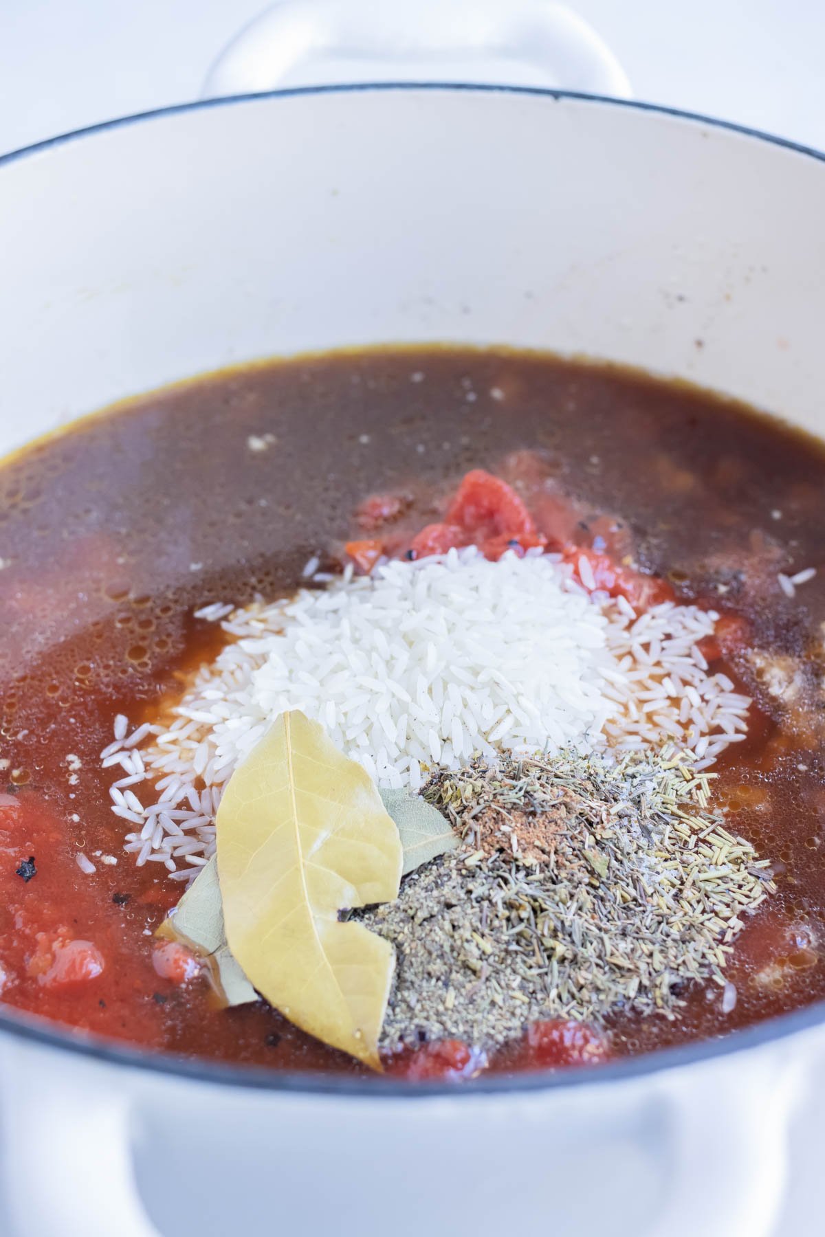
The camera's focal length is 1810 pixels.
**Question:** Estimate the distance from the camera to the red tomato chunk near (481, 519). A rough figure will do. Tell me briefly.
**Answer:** Roughly 0.41 metres from the viewpoint.

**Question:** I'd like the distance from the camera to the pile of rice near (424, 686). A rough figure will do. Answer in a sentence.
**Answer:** It's roughly 0.37 metres from the lens.

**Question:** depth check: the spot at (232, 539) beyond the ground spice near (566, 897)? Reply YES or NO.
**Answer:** YES

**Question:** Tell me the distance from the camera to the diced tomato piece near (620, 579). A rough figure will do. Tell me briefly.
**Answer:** 0.40 metres, roughly.

